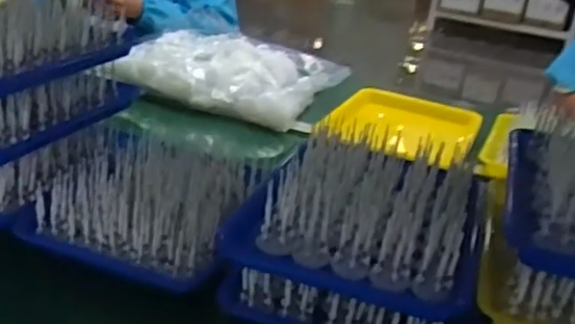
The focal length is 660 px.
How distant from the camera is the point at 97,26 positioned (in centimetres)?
151.1

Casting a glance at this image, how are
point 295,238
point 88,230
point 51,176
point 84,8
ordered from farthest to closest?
point 84,8, point 51,176, point 88,230, point 295,238

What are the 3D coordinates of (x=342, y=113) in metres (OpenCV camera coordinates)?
(0.101, -0.089, 1.216)

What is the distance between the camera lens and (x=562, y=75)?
4.863 ft

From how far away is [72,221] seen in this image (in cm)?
75.2

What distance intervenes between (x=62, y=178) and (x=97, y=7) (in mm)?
784

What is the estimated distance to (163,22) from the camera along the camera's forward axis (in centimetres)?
151.0

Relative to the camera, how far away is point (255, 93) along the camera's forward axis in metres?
1.20

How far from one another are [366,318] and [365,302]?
19 mm

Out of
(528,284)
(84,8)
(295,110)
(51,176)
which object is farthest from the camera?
(84,8)

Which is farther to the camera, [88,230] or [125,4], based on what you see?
[125,4]

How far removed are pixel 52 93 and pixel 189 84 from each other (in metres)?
0.41

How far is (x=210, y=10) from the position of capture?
1.52 m

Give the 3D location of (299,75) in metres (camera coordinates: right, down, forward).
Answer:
(0.025, -0.174, 1.325)

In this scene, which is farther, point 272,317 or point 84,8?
point 84,8

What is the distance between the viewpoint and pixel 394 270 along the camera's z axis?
24.68 inches

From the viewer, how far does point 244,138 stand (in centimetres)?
125.3

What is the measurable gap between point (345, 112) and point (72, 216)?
1.998 ft

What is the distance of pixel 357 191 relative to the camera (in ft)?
2.23

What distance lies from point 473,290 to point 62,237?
17.84 inches

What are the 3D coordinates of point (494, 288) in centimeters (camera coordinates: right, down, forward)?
(20.2, 12.3, 64.6)

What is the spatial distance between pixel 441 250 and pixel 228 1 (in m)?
1.13

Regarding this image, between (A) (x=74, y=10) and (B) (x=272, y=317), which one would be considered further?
(A) (x=74, y=10)
